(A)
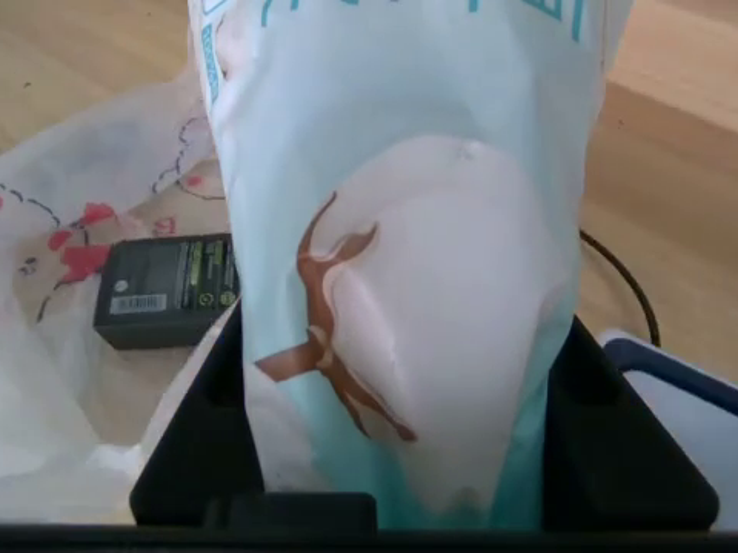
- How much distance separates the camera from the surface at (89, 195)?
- 13.0 inches
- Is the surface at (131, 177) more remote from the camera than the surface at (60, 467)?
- yes
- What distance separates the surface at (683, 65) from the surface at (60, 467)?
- 19.8 inches
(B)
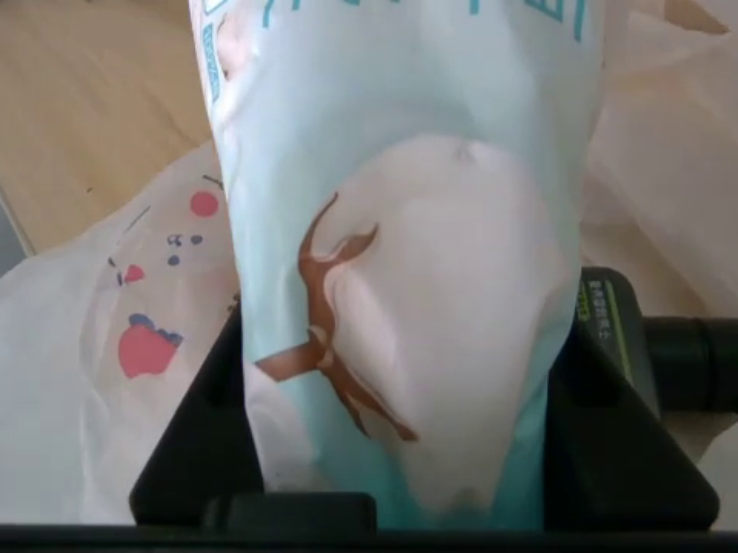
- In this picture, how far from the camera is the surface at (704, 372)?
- 6.5 inches
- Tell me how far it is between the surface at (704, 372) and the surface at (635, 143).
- 4.2 inches
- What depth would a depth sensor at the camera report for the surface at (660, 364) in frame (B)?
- 6.5 inches
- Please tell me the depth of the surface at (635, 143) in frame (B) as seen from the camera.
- 8.8 inches
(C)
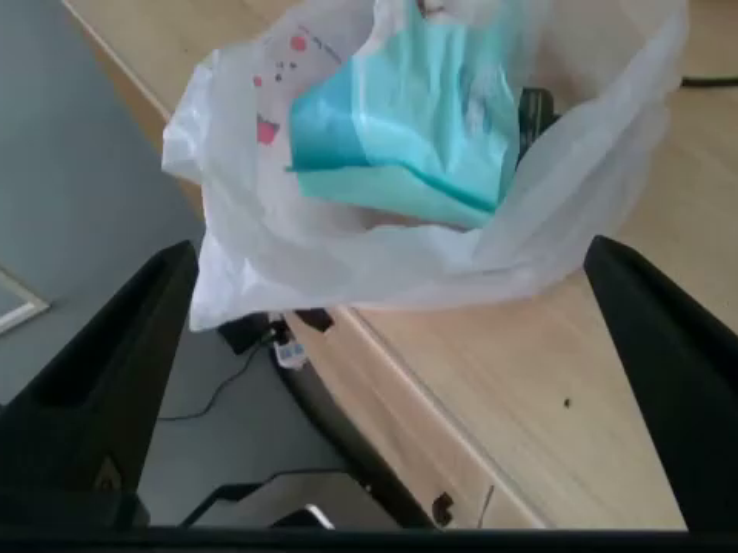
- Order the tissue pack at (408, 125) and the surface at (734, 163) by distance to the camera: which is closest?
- the tissue pack at (408, 125)
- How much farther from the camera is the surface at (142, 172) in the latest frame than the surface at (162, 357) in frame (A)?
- 55.2 inches
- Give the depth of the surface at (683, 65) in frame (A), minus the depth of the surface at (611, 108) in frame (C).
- 7.2 inches
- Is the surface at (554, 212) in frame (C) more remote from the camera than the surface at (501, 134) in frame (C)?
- yes
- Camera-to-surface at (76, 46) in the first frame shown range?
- 19.0 inches
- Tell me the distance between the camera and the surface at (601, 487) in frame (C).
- 8.8 inches
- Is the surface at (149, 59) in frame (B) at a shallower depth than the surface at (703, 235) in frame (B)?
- no
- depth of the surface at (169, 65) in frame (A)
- 18.4 inches
